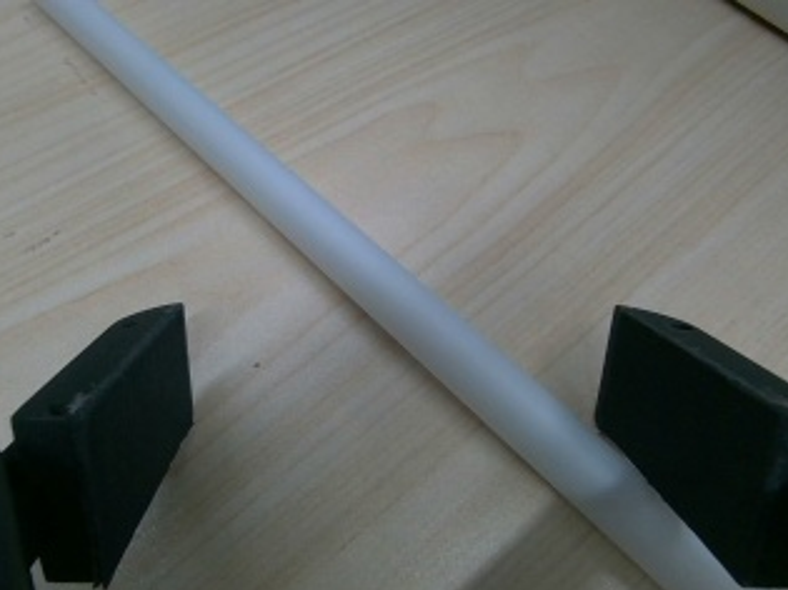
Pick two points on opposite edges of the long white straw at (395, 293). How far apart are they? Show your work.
Actual size ~ 1.2 cm
Edge pixels: (373, 317), (411, 277)
Size in the image = sqrt((411 - 373)**2 + (317 - 277)**2) = 55 px
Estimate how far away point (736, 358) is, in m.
0.069
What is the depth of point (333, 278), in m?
0.116
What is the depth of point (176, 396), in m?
0.084
